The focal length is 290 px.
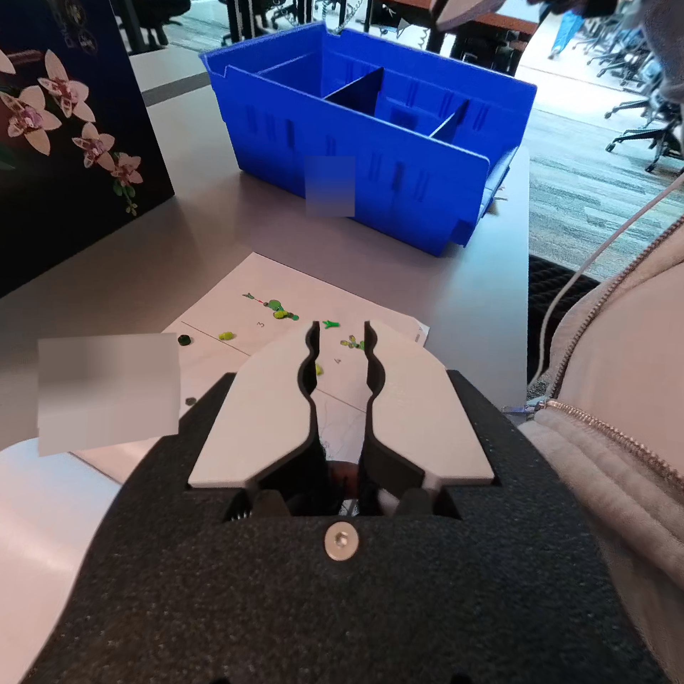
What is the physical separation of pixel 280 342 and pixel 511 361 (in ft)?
0.664

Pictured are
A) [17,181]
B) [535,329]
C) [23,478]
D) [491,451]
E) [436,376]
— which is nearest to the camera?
[491,451]

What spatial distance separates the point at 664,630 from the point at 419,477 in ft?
0.464

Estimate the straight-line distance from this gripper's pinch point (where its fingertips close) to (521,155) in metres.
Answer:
0.555

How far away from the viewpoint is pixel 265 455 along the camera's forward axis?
69 millimetres

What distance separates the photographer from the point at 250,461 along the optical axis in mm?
67

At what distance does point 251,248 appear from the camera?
0.274 m

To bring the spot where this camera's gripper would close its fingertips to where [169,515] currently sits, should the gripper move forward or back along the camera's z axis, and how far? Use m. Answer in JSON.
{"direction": "back", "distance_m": 0.087}

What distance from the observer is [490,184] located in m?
0.291

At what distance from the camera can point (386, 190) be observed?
0.879 feet

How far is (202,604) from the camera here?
1.69 inches

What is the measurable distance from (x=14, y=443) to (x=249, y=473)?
0.186 m

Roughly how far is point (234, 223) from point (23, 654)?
30.4cm

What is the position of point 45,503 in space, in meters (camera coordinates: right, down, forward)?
(-0.144, 0.079, 0.140)

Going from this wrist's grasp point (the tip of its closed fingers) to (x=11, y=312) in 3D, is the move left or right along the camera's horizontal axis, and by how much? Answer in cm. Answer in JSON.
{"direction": "left", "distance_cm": 23.4}

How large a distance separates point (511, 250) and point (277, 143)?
27.8cm

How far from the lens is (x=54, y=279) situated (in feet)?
0.735

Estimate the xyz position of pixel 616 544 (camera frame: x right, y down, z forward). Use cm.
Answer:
(11.8, 8.7, 12.4)

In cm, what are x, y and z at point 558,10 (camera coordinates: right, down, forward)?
(16.9, -25.9, 22.4)

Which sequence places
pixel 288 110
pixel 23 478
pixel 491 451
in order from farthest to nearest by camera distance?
pixel 288 110 > pixel 23 478 > pixel 491 451

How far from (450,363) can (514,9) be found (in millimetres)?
1831

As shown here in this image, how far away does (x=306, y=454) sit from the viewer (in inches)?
2.75

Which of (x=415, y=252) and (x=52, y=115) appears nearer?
(x=52, y=115)

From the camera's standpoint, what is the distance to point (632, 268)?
181 mm

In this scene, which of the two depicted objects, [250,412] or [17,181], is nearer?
[250,412]

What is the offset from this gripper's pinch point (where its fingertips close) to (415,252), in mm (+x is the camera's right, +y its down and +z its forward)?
(77, -85, 157)

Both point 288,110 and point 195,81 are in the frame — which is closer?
point 288,110
